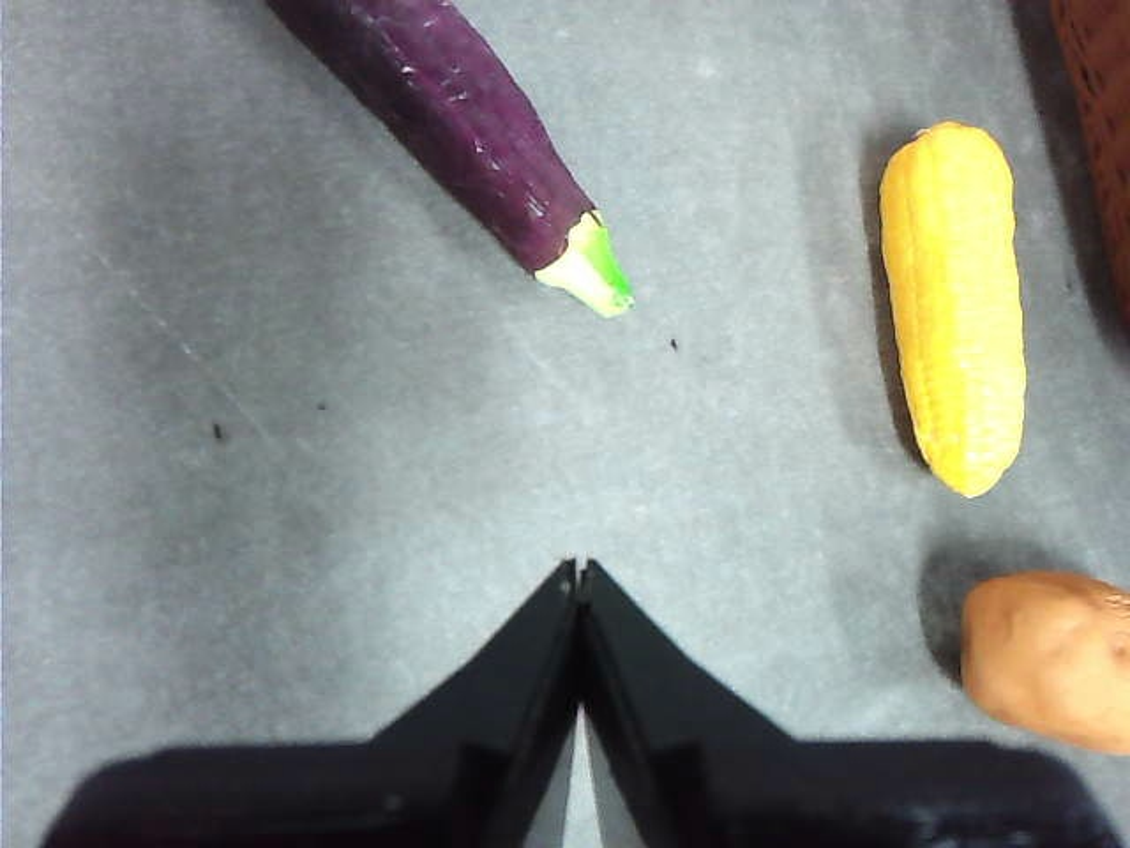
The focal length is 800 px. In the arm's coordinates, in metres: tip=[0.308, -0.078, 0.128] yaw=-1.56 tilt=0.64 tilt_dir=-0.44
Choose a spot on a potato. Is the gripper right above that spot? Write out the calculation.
Potato: at (1051, 659)
Spot straight below the gripper: (459, 592)
Error right in the picture: about 0.182 m
Error up in the picture: about -0.021 m
Picture right, in the arm's axes = (cos(yaw), sin(yaw)) = (cos(-1.56), sin(-1.56)) = (0.011, -1.000)
Picture up, in the arm's axes = (-sin(yaw), cos(yaw)) = (1.000, 0.011)
Move = error right * picture right + error up * picture up = 0.182 * (0.011, -1.000) + (-0.021) * (1.000, 0.011) = (-0.019, -0.182) m
Goal = tip + move = (0.308, -0.078) + (-0.019, -0.182) = (0.289, -0.260) m
Length of the move = sqrt((-0.019)^2 + (-0.182)^2) = 0.183 m
Lined up (within 0.02 m)? 0.183 >= 0.02, so no
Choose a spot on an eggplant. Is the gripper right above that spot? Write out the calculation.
Eggplant: at (451, 115)
Spot straight below the gripper: (459, 592)
Error right in the picture: about -0.013 m
Error up in the picture: about 0.134 m
Picture right, in the arm's axes = (cos(yaw), sin(yaw)) = (cos(-1.56), sin(-1.56)) = (0.011, -1.000)
Picture up, in the arm's axes = (-sin(yaw), cos(yaw)) = (1.000, 0.011)
Move = error right * picture right + error up * picture up = -0.013 * (0.011, -1.000) + 0.134 * (1.000, 0.011) = (0.134, 0.014) m
Goal = tip + move = (0.308, -0.078) + (0.134, 0.014) = (0.442, -0.064) m
Length of the move = sqrt(0.134^2 + 0.014^2) = 0.135 m
Lined up (within 0.02 m)? 0.135 >= 0.02, so no
